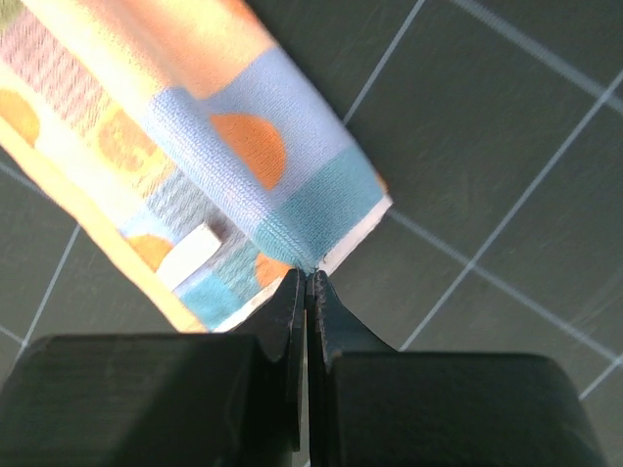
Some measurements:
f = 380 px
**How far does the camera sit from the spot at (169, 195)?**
Approximately 22.5 cm.

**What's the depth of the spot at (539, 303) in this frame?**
Estimated at 21.9 cm.

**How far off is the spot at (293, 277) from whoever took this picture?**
About 13.3 cm from the camera.

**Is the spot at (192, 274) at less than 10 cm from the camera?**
No.

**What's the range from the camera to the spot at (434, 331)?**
Roughly 23.1 cm.

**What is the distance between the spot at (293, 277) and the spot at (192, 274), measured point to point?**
11.8 cm or so.

